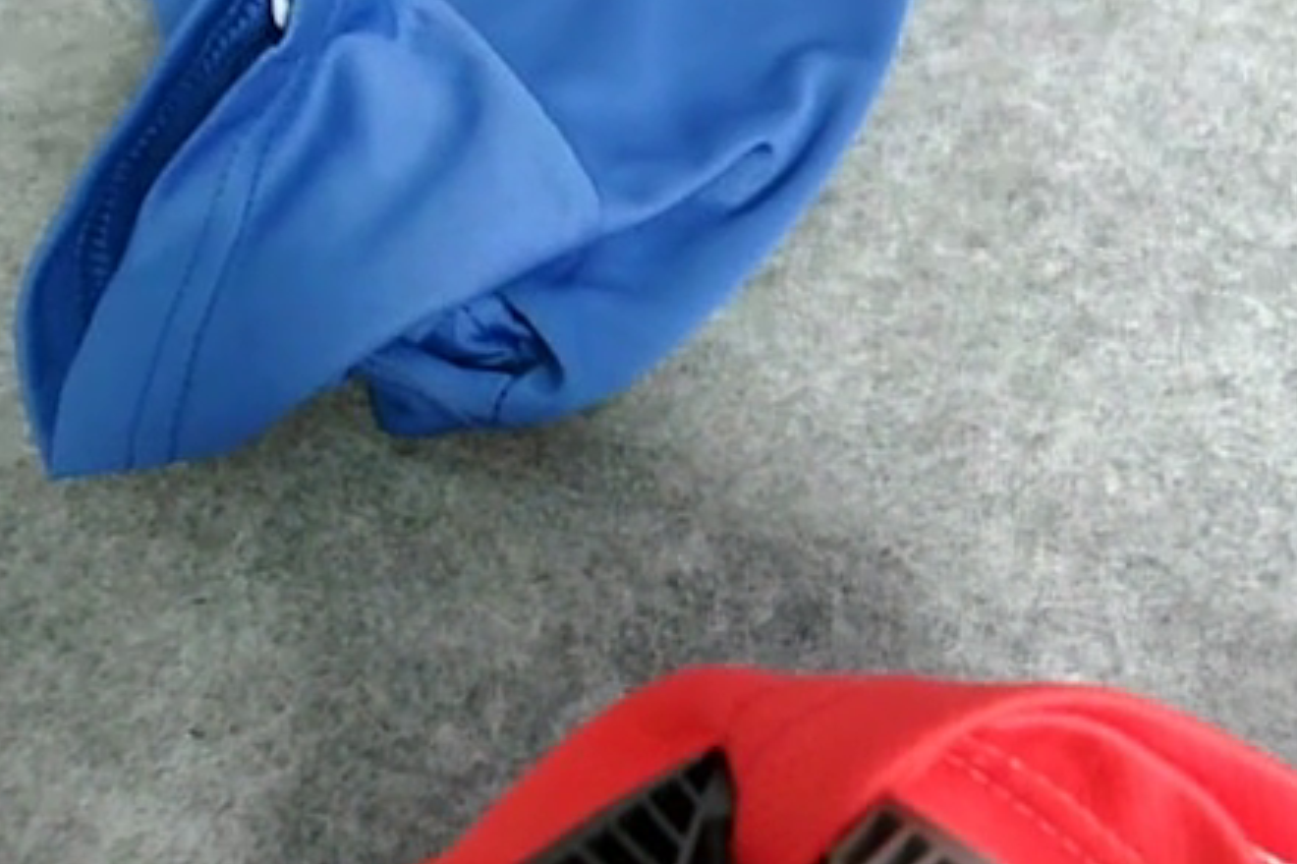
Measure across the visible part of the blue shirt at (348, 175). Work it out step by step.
True span: about 13.1 cm
Edges: (81, 175), (829, 175)
Span in the image = 829 - 81 = 748 px
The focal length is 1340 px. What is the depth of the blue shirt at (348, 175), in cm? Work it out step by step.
Depth = focal length * true span / span in the image = 1340 * 13.1 / 748 = 23.5 cm
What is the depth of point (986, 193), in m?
0.27
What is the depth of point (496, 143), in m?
0.24
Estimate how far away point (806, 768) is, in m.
0.13
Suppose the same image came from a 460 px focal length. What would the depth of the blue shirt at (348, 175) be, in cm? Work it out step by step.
Depth = focal length * true span / span in the image = 460 * 13.1 / 748 = 8.1 cm
